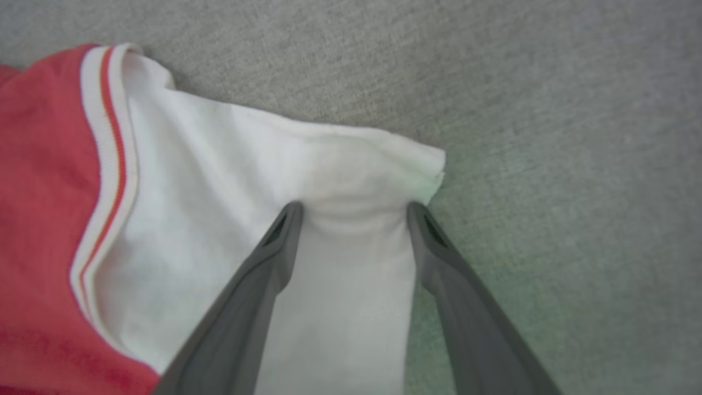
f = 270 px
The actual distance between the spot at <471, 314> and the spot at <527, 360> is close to 1.5 centimeters.
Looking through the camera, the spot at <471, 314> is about 6.6 centimeters away.
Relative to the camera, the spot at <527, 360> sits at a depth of 5.4 centimeters.
